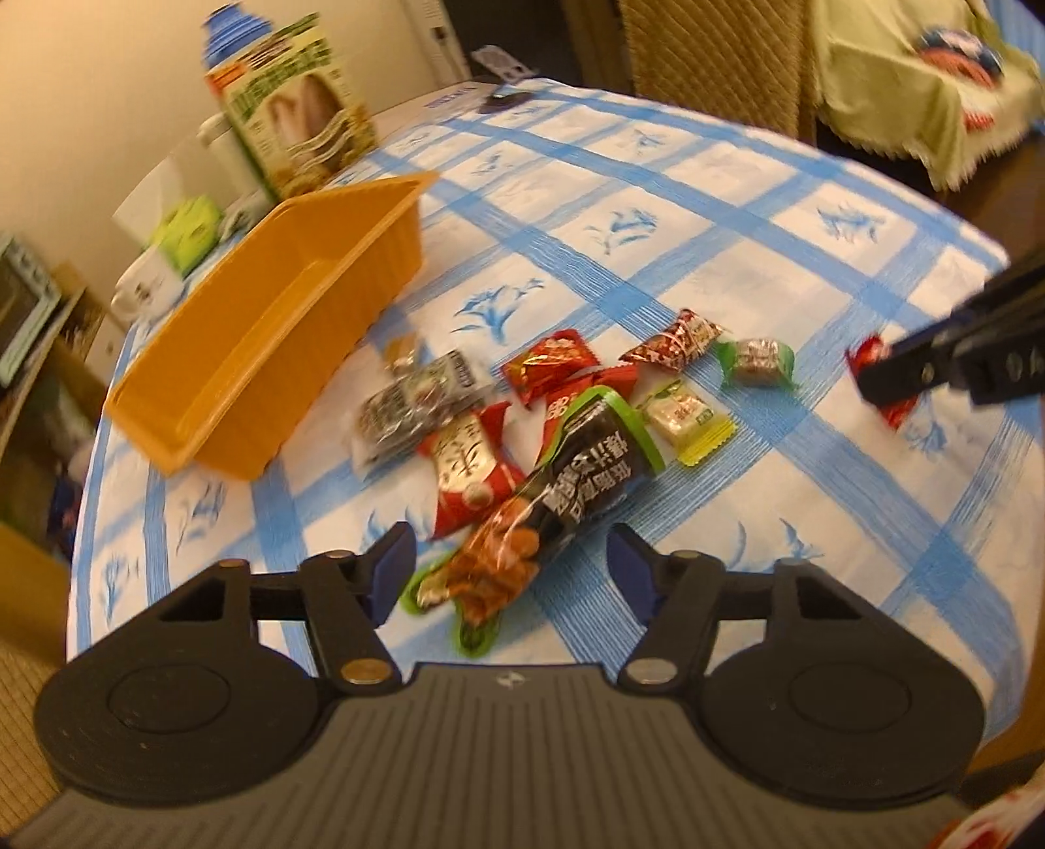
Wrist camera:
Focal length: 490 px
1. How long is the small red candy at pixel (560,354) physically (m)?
around 0.043 m
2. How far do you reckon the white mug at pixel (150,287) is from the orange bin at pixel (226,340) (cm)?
around 28.8 cm
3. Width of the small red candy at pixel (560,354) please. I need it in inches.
around 0.9 in
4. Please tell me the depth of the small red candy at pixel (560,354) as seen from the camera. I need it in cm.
around 23.8 cm
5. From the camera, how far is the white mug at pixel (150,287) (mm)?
around 517 mm
